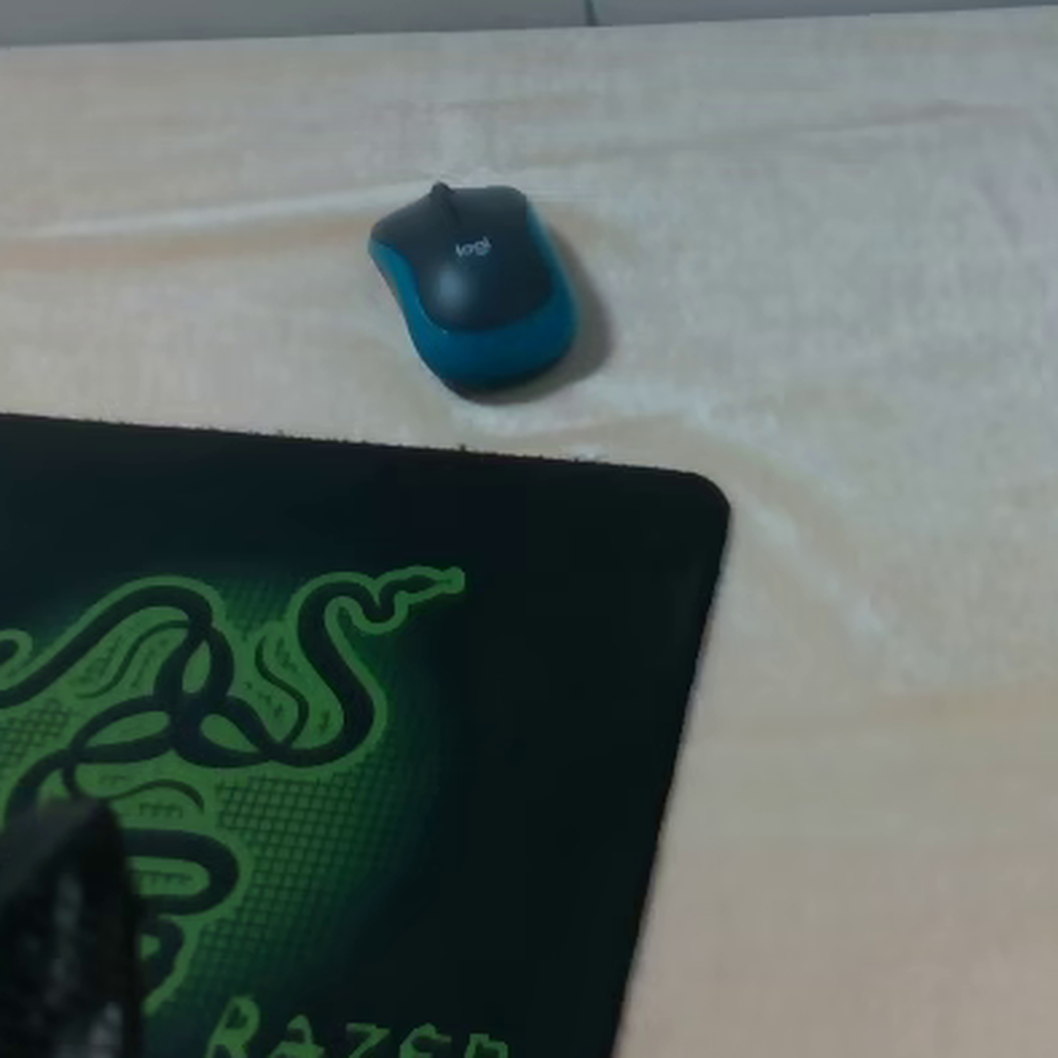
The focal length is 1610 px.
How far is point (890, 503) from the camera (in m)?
0.487
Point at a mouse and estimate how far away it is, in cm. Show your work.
Location: (468, 259)
Edges: (406, 317), (554, 247)
Size in the image = √((554 − 406)² + (317 − 247)²) = 164 px
True size ≈ 5.4 cm
Distance from the camera = focal length × true size ÷ size in the image = 1610 × 5.4 ÷ 164 = 53.0 cm
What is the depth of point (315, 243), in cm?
58.1
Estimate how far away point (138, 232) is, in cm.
59.0
